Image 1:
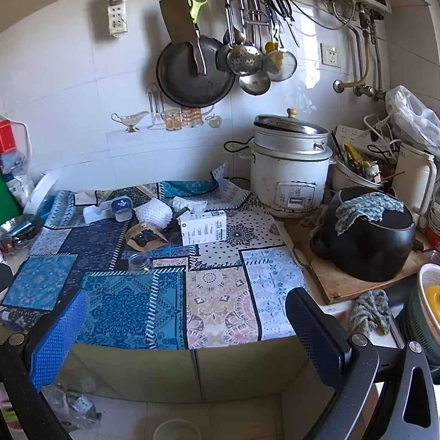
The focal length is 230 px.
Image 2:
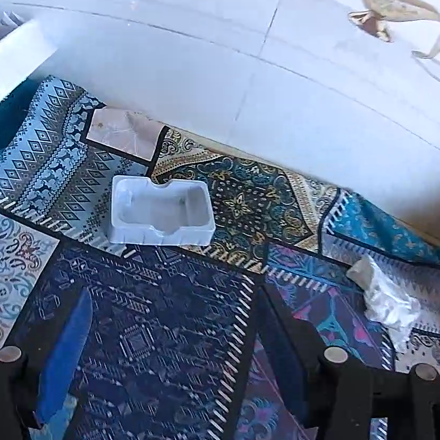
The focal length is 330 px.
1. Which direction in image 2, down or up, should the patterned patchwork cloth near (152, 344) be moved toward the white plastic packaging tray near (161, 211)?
Up
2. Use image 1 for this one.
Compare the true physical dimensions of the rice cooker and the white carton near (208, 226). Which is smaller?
The white carton
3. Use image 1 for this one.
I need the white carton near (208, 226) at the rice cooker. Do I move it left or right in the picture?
Right
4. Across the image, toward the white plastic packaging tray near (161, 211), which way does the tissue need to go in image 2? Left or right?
Left
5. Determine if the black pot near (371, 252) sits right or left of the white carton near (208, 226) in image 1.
Right
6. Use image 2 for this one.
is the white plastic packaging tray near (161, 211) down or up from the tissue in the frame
Up
